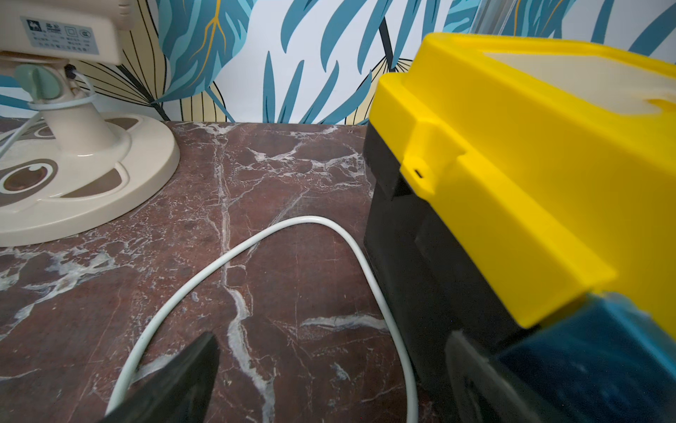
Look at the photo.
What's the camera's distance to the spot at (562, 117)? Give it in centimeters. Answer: It's 7.1 centimeters away.
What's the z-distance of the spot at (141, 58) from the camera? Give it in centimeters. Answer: 36.3 centimeters.
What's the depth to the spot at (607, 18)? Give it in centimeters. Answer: Maybe 24.5 centimeters.
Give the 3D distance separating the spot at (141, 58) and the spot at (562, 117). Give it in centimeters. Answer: Just about 50.2 centimeters.
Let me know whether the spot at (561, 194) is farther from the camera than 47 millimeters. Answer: yep
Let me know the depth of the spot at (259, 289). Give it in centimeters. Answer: Close to 21.5 centimeters.
